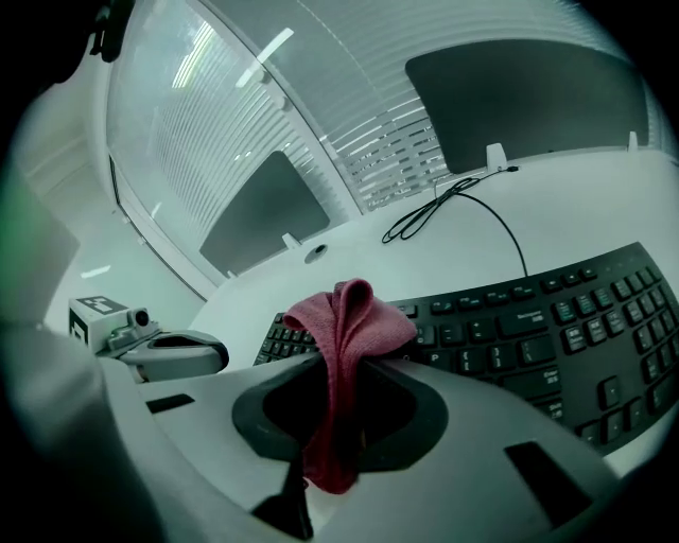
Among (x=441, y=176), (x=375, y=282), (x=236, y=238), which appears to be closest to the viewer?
(x=375, y=282)

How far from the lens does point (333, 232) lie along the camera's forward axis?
0.428m

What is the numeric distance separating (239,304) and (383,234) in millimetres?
465

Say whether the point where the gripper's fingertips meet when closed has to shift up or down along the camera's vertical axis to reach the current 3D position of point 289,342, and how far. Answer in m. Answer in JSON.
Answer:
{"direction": "down", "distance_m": 0.030}

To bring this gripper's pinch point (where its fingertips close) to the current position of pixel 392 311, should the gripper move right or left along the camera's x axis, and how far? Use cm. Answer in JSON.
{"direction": "right", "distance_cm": 4.1}

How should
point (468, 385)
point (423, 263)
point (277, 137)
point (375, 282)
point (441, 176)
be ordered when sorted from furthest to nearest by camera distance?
1. point (277, 137)
2. point (441, 176)
3. point (375, 282)
4. point (423, 263)
5. point (468, 385)

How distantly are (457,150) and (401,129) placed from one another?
122 millimetres

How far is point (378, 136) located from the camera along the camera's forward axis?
0.923ft

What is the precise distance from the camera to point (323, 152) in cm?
31.7

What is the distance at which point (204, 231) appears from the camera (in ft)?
2.185

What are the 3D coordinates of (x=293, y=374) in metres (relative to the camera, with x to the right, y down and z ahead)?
(-0.024, 0.049, 0.067)

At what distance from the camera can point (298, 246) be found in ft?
1.647

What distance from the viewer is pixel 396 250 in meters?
0.226

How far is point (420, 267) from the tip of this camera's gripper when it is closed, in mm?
136

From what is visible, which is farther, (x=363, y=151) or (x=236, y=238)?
(x=236, y=238)

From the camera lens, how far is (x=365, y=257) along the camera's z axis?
25.9 centimetres

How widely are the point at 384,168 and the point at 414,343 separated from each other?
14.51 inches

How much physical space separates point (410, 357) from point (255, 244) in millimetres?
622

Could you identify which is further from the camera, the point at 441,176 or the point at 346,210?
the point at 346,210

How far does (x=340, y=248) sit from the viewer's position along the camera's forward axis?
336 mm

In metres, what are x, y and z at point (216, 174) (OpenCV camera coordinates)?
(-0.454, -0.354, 0.435)

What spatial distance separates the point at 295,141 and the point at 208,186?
0.435m

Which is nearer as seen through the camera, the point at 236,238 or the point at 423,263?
the point at 423,263

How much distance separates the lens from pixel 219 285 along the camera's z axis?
1.017 meters

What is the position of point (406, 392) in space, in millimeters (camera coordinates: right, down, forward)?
(27, 50, 55)

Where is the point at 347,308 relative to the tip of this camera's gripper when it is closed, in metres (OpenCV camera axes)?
(0.010, -0.029, 0.000)
